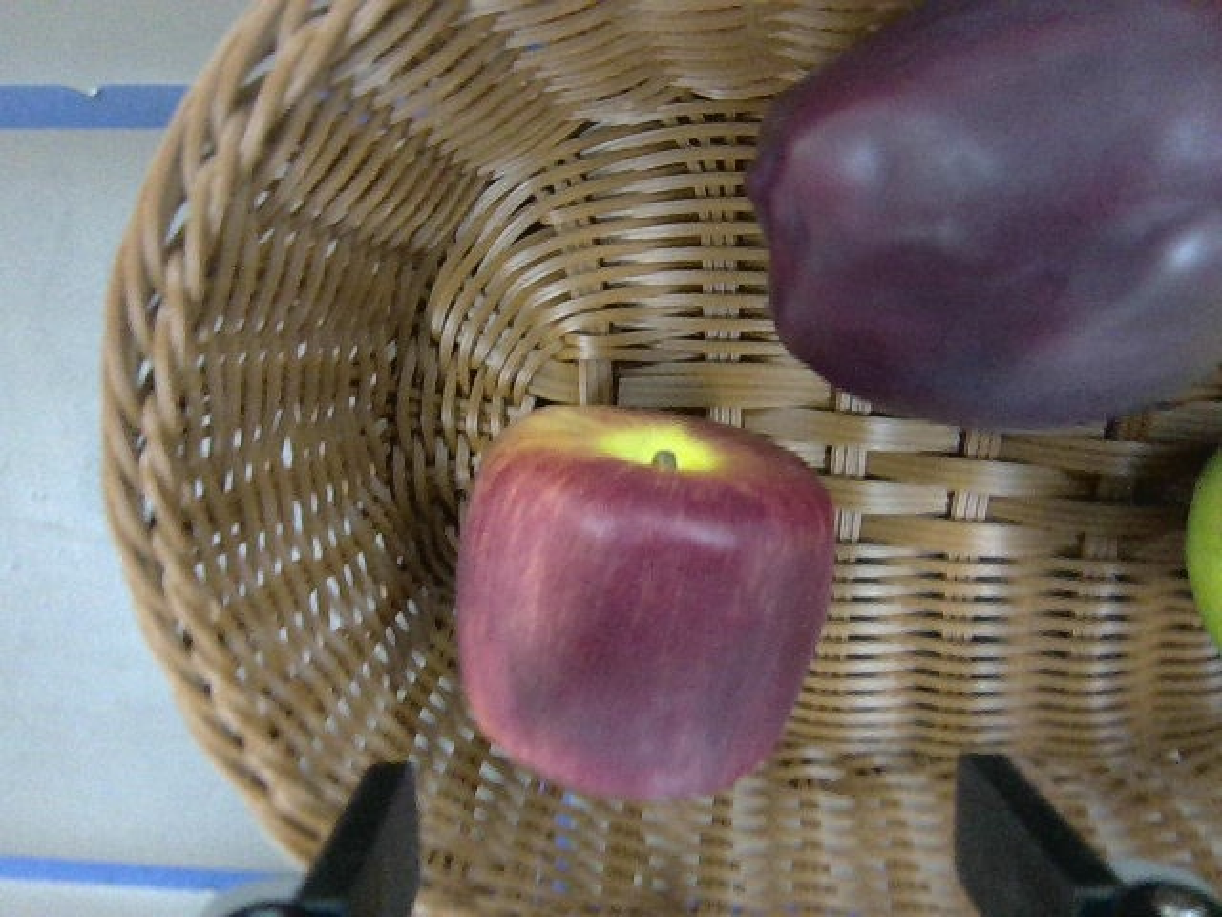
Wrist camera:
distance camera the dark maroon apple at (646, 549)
~0.151 m.
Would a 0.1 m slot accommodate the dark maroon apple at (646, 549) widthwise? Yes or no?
Yes.
